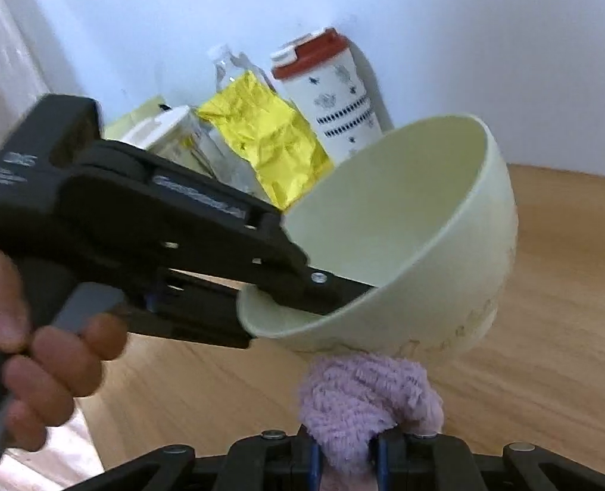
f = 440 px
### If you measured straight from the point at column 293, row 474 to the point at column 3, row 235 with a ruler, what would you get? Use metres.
The distance is about 0.155 m.

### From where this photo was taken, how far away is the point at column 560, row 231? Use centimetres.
That's 31.4 cm.

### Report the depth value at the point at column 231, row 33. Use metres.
Its depth is about 0.594 m.

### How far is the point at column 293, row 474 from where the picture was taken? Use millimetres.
Roughly 86 mm from the viewpoint.

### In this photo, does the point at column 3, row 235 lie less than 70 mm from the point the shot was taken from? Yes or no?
no

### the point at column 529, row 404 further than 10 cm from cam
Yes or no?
yes

